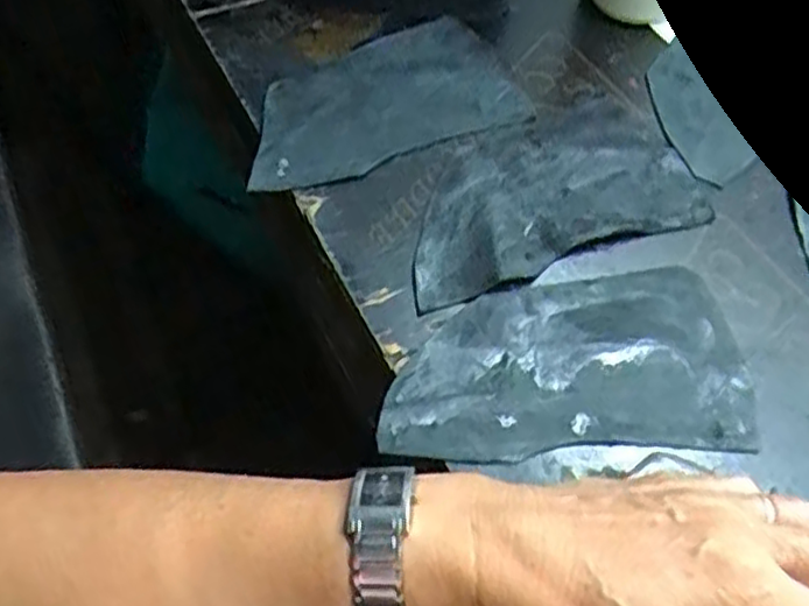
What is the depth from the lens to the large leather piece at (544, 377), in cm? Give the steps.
Edge pixels: (379, 414), (754, 400)
Physical span across the line of sight ~ 17.5 cm
Span in pixels = sqrt((754 - 379)**2 + (414 - 400)**2) = 375 px
Focal length ~ 790 px
Depth = focal length * physical span / span in pixels = 790 * 17.5 / 375 = 36.9 cm
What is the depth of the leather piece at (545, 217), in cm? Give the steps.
Edge pixels: (414, 285), (705, 190)
Physical span across the line of sight ~ 16.2 cm
Span in pixels = sqrt((705 - 414)**2 + (285 - 190)**2) = 306 px
Depth = focal length * physical span / span in pixels = 790 * 16.2 / 306 = 41.8 cm
